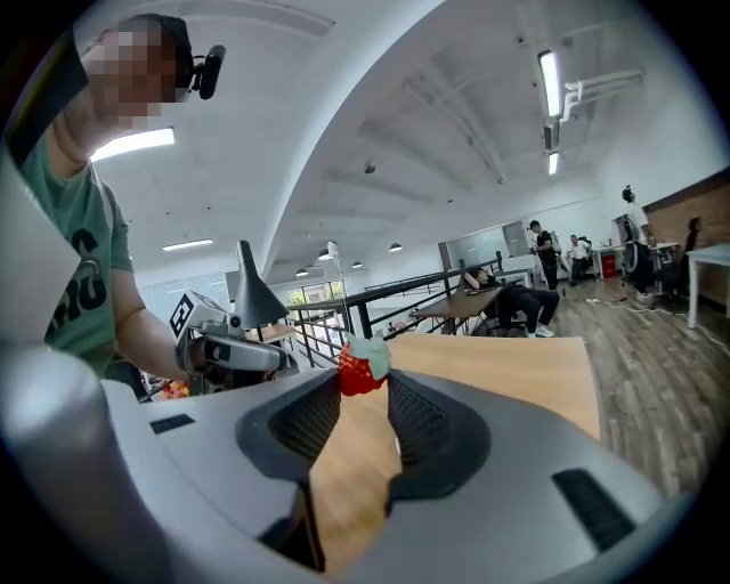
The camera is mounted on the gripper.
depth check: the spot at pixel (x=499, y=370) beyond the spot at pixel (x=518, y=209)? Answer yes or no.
no

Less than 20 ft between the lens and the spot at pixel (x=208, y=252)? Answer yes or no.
yes

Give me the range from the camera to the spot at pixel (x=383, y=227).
roughly 23.6 ft

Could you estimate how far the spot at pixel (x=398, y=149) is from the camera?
roughly 9.4 ft

